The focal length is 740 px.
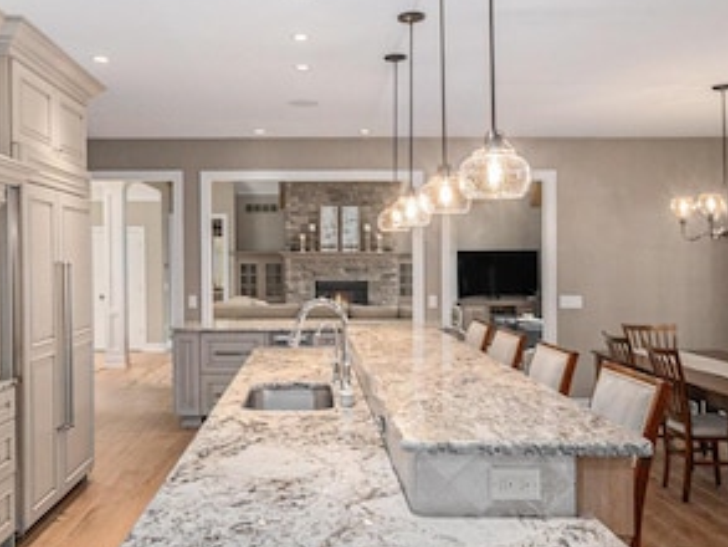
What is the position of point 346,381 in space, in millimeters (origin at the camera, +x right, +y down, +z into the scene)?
(-79, 433, 3034)

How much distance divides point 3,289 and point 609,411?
2.83 meters

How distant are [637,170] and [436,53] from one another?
3.94 metres

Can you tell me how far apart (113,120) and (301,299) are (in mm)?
5764

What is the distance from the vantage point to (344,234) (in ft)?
38.0

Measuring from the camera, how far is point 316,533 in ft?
5.43

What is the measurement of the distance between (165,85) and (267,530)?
154 inches

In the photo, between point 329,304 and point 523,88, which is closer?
point 329,304

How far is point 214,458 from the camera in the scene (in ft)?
7.15

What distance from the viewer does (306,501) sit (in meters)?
1.85

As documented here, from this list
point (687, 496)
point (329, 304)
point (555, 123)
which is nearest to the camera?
point (329, 304)

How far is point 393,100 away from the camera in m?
5.51

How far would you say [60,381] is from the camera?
13.7 feet

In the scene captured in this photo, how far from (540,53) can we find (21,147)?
2946mm

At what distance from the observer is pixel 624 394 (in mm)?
2560

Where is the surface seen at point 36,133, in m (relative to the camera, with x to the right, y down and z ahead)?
(-1.79, -0.77, 3.88)

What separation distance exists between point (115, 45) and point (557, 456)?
3.27 metres

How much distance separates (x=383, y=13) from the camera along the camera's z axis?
3554 millimetres

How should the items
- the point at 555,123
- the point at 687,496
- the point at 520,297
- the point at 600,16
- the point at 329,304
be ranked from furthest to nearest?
the point at 520,297, the point at 555,123, the point at 687,496, the point at 600,16, the point at 329,304

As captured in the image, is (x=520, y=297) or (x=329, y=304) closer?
(x=329, y=304)

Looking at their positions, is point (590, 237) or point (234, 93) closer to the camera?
point (234, 93)

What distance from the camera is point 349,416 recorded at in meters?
2.73

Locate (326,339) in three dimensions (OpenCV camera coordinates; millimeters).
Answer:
(-300, 495, 5699)
